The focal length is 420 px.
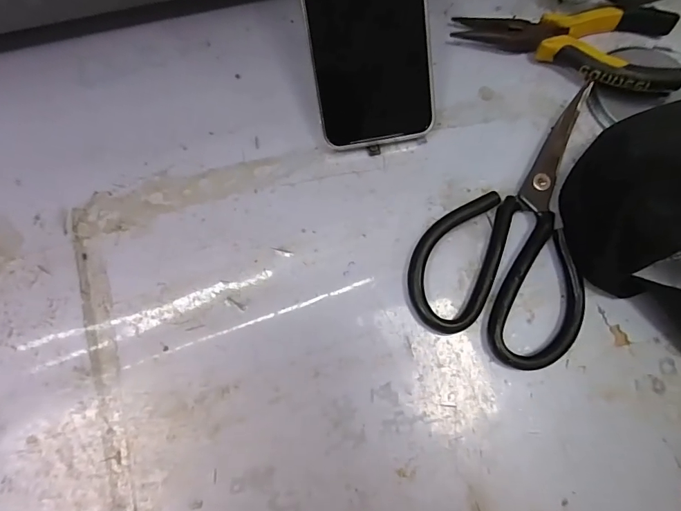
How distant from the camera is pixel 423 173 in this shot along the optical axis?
0.28 metres

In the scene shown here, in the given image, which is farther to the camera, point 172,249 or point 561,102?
point 561,102

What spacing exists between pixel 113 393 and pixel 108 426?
18mm

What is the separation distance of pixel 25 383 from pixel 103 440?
5.7 cm

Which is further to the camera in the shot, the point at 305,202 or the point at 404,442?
the point at 305,202

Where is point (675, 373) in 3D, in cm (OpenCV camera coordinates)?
(19.9, 7.0, 24.4)

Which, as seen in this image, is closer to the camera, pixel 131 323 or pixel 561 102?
pixel 131 323

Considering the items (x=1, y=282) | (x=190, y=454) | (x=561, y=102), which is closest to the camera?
(x=190, y=454)

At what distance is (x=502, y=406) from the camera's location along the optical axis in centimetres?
24.0

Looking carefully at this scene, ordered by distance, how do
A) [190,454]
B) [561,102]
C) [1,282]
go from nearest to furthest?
[190,454] → [1,282] → [561,102]

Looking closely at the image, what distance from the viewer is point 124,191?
273mm

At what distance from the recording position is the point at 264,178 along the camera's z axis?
0.28m

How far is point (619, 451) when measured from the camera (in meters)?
0.23

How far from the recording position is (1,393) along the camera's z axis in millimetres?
238

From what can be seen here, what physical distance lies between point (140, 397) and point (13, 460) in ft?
0.23

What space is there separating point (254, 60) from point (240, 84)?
2.1cm

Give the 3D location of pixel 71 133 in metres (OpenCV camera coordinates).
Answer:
(-0.181, -0.082, 0.283)

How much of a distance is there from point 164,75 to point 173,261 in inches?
5.47

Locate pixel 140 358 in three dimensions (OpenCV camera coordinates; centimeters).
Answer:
(-11.7, 6.0, 24.4)

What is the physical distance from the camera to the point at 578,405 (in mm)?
241

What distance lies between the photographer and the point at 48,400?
0.24 metres

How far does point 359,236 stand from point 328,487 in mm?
147

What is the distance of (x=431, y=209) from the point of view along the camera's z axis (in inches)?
10.74
